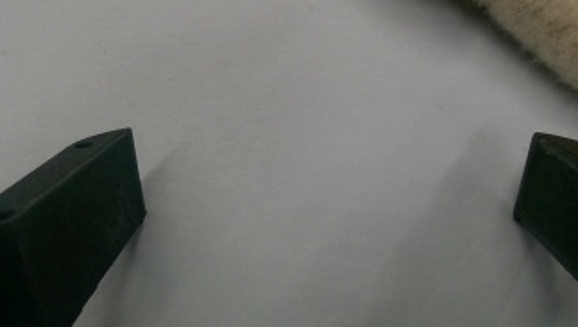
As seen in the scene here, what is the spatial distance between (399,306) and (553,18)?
0.294 feet

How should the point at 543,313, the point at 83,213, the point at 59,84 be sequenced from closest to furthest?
the point at 83,213 < the point at 543,313 < the point at 59,84

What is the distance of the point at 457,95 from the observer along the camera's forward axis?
0.110 meters

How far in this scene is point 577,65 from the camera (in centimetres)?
10.5

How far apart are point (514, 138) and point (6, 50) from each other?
150 mm

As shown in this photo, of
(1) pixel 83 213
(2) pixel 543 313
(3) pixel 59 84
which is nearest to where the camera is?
(1) pixel 83 213

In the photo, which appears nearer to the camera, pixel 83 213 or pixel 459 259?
pixel 83 213

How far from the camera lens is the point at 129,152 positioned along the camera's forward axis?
0.082m

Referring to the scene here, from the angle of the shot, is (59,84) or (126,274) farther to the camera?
(59,84)

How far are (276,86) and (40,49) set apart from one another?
0.238ft

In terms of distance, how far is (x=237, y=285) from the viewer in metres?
0.091

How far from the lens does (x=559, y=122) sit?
0.351ft

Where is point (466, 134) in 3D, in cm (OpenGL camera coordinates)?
(4.9, 0.8, -10.6)

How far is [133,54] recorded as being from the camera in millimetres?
116

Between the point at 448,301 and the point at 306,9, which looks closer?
the point at 448,301

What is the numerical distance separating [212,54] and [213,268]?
0.063 m

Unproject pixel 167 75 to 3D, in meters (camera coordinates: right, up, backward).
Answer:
(-0.035, 0.026, -0.113)

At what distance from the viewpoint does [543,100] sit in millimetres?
110

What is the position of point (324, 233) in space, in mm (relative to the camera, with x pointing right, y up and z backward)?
(9, -17, -96)

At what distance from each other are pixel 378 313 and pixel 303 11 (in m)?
0.091

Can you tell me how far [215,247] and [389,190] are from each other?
0.151 feet

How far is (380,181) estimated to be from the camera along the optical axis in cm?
10.1

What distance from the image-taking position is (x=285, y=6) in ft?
0.403
